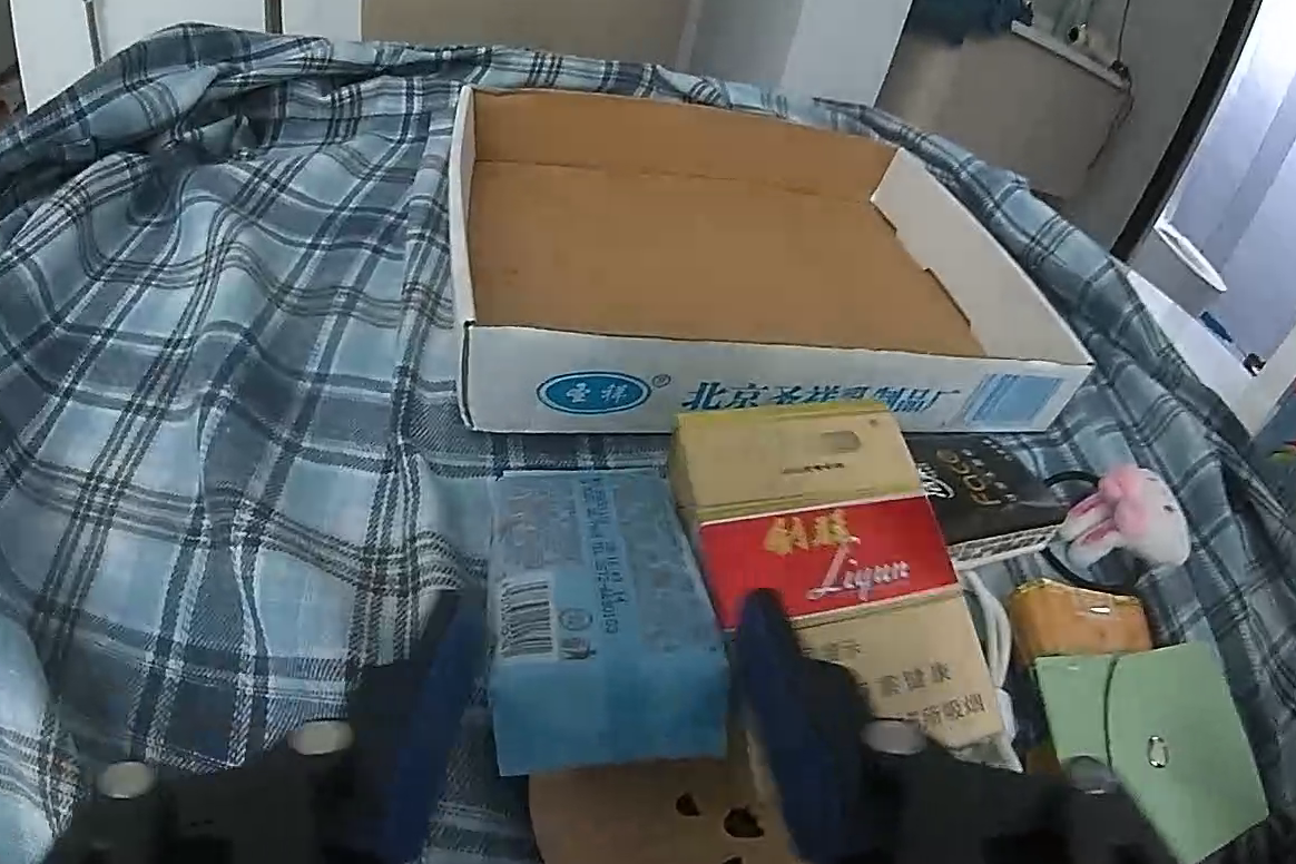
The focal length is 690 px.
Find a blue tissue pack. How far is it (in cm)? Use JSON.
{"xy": [609, 666], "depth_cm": 10.7}
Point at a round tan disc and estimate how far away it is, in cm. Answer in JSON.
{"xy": [665, 852], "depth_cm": 11.5}
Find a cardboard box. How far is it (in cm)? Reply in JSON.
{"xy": [653, 264], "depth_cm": 27.5}
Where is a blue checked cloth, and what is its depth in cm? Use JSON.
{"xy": [151, 465], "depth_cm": 16.9}
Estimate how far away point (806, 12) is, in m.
1.070
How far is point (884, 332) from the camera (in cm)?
27.6
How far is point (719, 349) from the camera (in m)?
0.181
